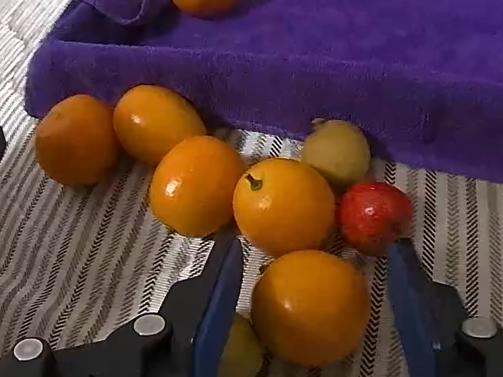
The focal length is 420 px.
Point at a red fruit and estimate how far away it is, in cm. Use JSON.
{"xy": [375, 217], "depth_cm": 12.5}
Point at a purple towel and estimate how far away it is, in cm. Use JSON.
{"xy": [408, 34], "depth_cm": 20.0}
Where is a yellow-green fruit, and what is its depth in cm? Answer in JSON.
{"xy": [238, 354], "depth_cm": 10.2}
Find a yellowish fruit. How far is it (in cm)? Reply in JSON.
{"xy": [337, 153], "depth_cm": 14.1}
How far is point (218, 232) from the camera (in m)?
0.143
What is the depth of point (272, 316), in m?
0.102
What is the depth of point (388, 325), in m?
0.121
